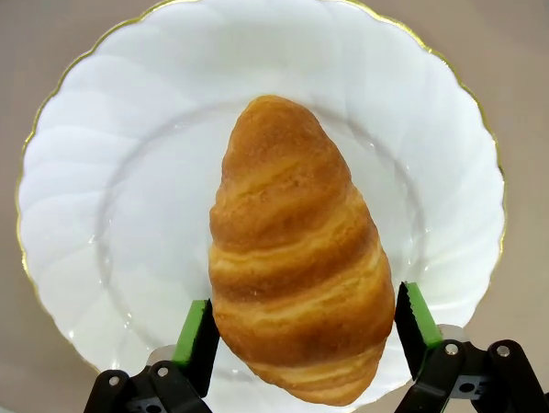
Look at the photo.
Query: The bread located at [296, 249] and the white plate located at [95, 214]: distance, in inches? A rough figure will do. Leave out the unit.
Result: 3
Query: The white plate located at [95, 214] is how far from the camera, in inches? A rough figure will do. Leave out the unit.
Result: 5
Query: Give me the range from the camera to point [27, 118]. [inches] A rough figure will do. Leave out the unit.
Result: 4
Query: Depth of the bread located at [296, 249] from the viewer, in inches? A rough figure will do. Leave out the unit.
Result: 4
